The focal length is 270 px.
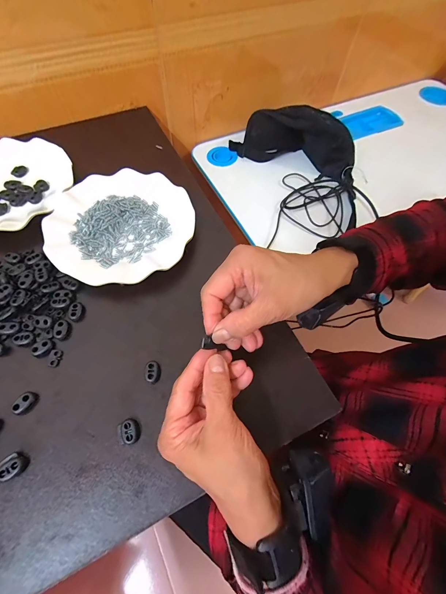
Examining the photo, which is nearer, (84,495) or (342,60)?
(84,495)

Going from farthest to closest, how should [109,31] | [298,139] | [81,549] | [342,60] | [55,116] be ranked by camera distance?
[342,60], [298,139], [55,116], [109,31], [81,549]

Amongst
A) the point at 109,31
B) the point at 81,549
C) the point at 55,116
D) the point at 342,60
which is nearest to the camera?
the point at 81,549

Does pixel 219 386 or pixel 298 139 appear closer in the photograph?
pixel 219 386

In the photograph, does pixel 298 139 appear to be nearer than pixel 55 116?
No

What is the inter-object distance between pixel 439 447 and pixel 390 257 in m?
0.159

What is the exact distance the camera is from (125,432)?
0.244 meters

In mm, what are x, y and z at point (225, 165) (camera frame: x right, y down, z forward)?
(5, -298, 604)

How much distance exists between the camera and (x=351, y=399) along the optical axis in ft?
0.920

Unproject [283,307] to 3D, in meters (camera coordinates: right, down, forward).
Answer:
(0.046, 0.008, 0.205)

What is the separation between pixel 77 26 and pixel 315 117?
43.4 cm

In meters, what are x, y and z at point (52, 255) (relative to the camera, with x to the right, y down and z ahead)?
(-0.203, -0.049, 0.316)

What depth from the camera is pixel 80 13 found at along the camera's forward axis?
1.279 ft

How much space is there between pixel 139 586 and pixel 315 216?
2.089 m

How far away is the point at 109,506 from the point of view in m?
0.225

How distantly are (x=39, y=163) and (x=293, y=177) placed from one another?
45.6 cm

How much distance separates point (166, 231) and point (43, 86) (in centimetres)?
34.8

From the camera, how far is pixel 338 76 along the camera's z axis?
2.568 ft

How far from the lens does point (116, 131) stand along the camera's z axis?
20.30 inches

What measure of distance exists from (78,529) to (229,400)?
0.551 feet

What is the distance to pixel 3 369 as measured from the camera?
0.276 m

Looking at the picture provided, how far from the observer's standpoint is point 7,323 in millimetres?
285

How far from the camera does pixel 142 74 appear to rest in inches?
18.62
